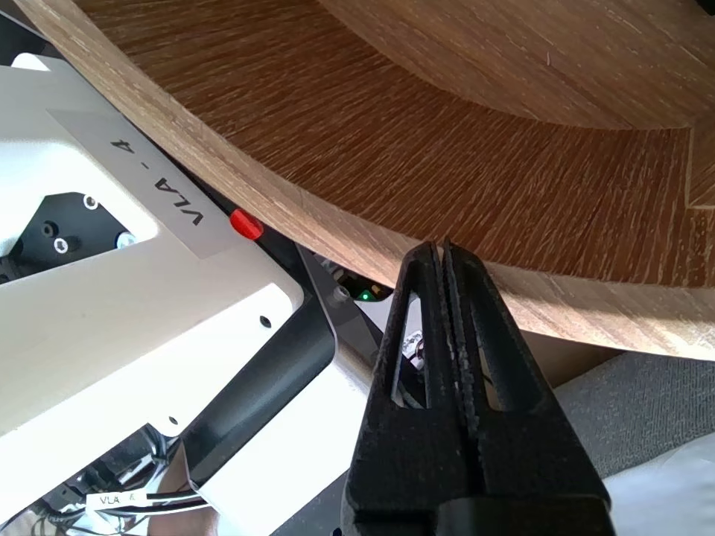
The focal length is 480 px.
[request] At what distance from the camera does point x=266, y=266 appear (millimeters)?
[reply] About 274 millimeters from the camera.
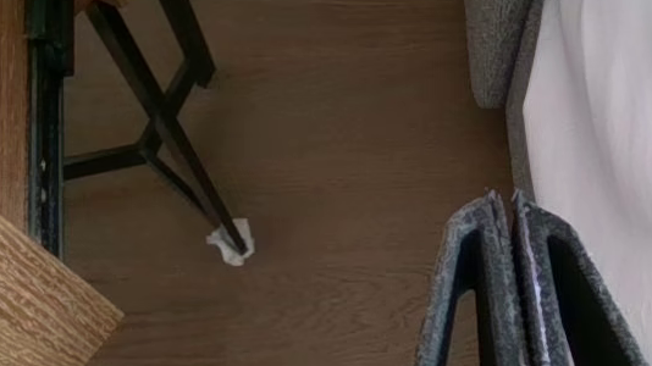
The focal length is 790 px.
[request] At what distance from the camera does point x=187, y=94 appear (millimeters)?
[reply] About 987 millimeters from the camera.
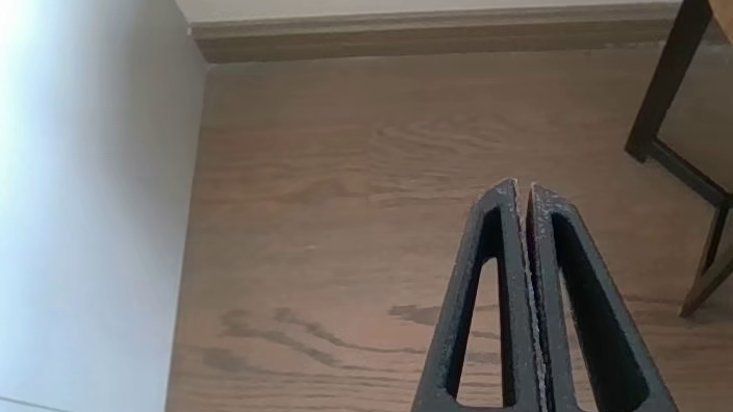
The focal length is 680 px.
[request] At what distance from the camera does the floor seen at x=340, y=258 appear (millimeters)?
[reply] About 950 millimeters from the camera.
